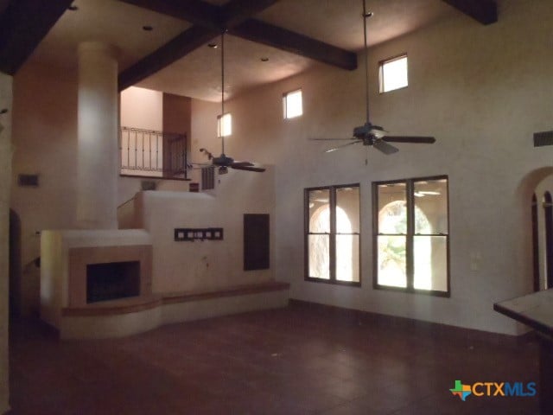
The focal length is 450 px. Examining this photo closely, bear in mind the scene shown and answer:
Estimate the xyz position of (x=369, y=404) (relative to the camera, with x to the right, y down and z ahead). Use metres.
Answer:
(0.93, 1.97, 4.53)

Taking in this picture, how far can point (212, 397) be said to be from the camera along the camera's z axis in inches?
188

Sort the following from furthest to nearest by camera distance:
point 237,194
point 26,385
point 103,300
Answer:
point 237,194
point 103,300
point 26,385

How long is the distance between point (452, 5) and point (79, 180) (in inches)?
268

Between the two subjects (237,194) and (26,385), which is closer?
(26,385)

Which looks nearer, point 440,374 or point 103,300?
point 440,374

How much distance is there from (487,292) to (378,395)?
2933 mm

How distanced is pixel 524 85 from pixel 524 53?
1.51 ft

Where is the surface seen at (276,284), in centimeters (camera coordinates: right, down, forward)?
(-1, 167, 987)

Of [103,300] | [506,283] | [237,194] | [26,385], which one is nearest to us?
[26,385]

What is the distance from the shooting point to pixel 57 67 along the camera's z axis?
9.38 m

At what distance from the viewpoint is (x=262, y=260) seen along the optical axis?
33.1 feet

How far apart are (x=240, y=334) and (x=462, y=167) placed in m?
4.49

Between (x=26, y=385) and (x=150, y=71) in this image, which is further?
(x=150, y=71)

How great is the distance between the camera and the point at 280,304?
9836 millimetres

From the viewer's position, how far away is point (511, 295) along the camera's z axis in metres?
6.48

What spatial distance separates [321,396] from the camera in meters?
4.76

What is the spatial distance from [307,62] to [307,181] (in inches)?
95.0

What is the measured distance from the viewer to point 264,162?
10.6 m

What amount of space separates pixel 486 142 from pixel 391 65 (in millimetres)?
2404

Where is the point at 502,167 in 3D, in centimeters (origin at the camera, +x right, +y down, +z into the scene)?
(331, -59, 663)

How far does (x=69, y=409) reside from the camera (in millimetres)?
4469

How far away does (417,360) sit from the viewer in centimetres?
602
